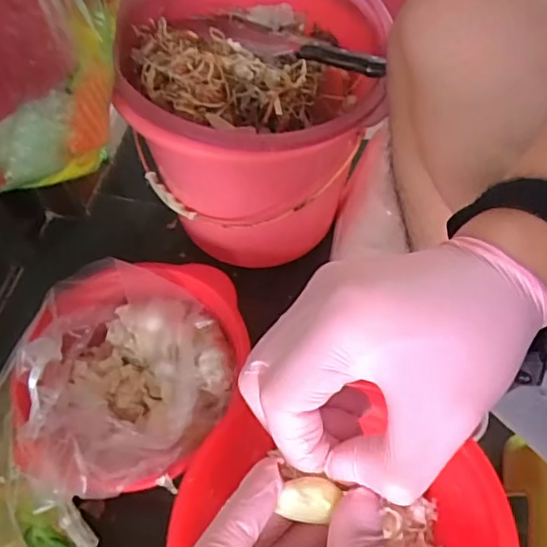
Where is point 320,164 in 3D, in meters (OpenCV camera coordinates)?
(0.054, -0.126, 0.618)

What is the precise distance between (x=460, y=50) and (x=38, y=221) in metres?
0.751

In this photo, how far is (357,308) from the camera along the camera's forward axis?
198mm

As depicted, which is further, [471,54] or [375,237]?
[375,237]

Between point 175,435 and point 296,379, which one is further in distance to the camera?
point 175,435

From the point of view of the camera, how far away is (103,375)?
72.0cm

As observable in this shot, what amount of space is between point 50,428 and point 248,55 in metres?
0.446

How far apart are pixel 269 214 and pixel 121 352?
0.269 metres

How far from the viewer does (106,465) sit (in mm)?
583

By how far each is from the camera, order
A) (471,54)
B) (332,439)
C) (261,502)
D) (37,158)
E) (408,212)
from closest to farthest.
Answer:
(261,502) → (332,439) → (471,54) → (37,158) → (408,212)

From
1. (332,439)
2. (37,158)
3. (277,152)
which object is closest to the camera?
(332,439)

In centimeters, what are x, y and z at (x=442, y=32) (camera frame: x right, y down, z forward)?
(11.5, -16.4, 35.9)

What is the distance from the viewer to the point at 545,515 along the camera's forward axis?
562 millimetres

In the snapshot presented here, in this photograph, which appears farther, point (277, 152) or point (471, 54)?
point (277, 152)

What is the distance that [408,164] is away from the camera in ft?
1.468

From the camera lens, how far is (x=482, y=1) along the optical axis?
0.350 metres

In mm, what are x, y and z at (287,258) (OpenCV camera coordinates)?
(21, -23, 828)

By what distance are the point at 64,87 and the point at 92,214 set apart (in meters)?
0.532

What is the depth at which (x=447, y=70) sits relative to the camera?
366 millimetres

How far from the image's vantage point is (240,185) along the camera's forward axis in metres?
0.623

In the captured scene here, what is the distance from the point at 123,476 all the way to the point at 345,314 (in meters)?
0.468

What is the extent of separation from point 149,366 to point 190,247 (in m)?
0.214

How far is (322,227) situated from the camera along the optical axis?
0.779 m
